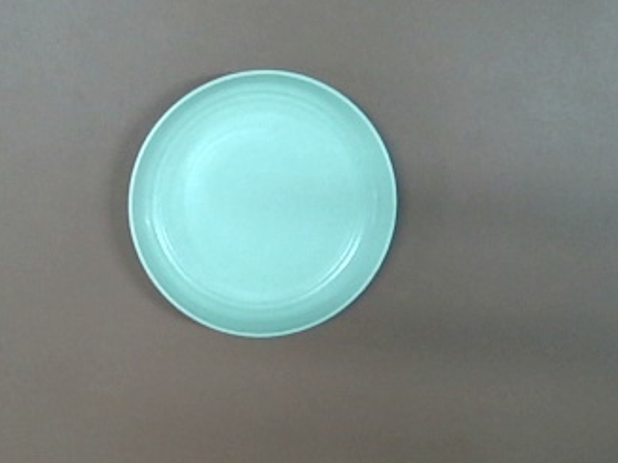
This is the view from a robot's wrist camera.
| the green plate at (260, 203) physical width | 20.1 centimetres |
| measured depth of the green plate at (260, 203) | 56.7 centimetres |
